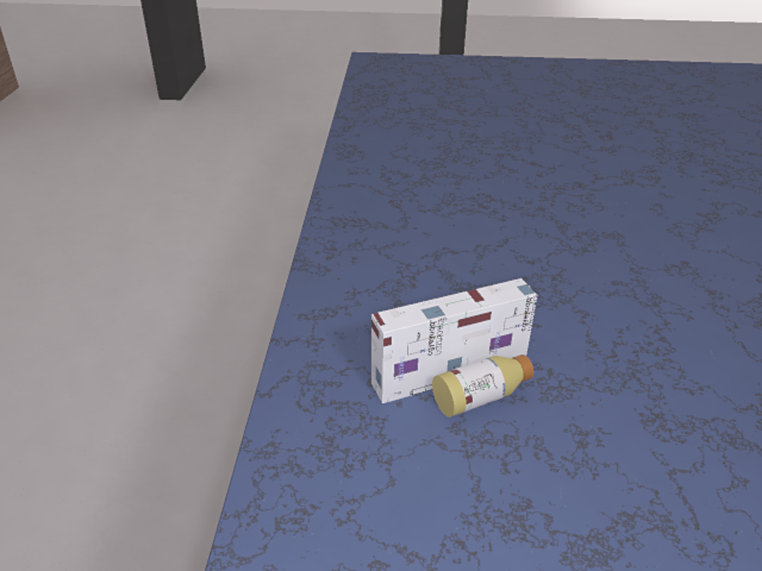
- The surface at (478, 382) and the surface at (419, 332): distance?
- 9 cm
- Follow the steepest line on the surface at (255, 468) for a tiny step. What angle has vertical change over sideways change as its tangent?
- 0°
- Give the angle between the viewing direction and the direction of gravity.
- 54°
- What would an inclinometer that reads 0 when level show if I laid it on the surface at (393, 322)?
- 1°
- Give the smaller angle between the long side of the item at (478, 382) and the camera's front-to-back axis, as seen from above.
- 64°
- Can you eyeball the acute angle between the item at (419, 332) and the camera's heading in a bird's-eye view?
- 68°
